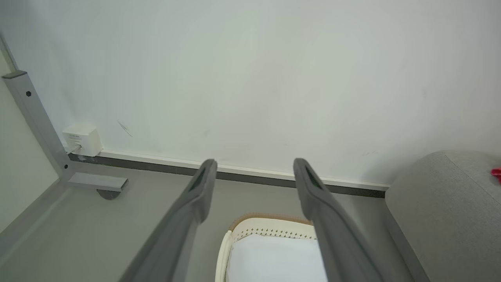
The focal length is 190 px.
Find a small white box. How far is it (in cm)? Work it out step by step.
Pixel: (81, 140)
Opposite edges: (77, 123), (88, 156)
Size in pixels = sqrt((88 - 77)^2 + (156 - 123)^2) = 35 px
Real size: about 11.5 cm
Depth = focal length * real size / size in pixels = 190 * 11.5 / 35 = 62.4 cm
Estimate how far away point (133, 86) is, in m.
0.553
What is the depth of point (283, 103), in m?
0.569
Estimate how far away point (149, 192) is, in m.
0.660
